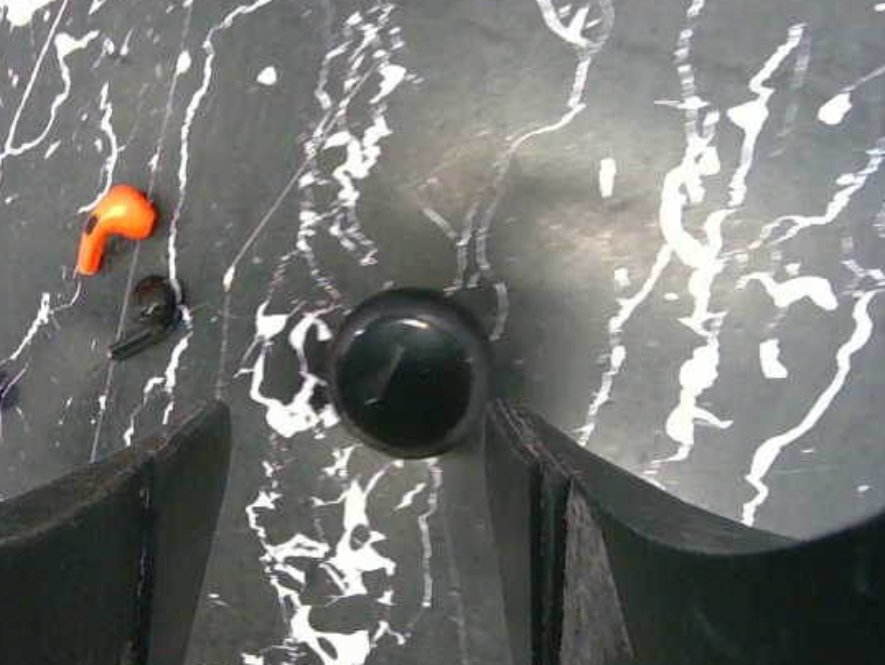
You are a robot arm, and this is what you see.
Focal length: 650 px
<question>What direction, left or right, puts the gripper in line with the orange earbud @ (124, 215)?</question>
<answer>Left</answer>
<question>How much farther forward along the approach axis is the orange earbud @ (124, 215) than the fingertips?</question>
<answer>6.9cm</answer>
